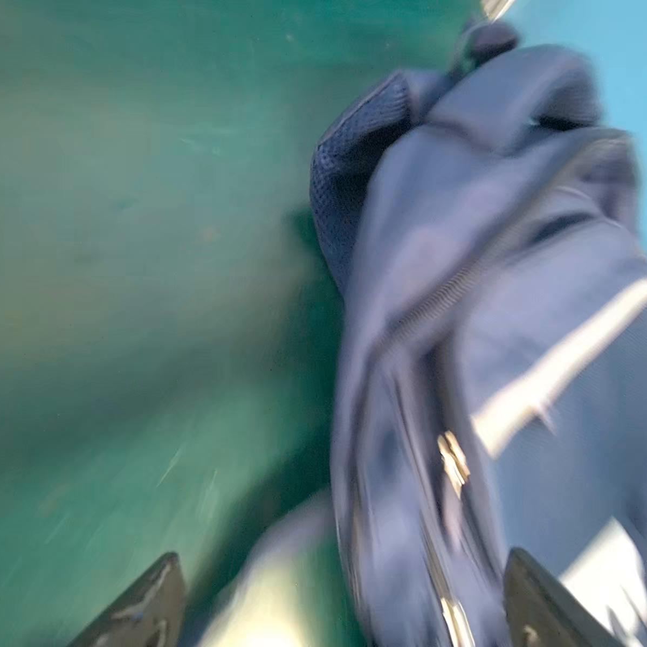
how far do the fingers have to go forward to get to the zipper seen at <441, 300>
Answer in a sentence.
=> Looking down the gripper's axis, the fingertips are behind the zipper seen at <441, 300> by 72 millimeters.
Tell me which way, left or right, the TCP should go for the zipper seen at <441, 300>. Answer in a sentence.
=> To bring the tool in line with the zipper seen at <441, 300>, nudge it right.
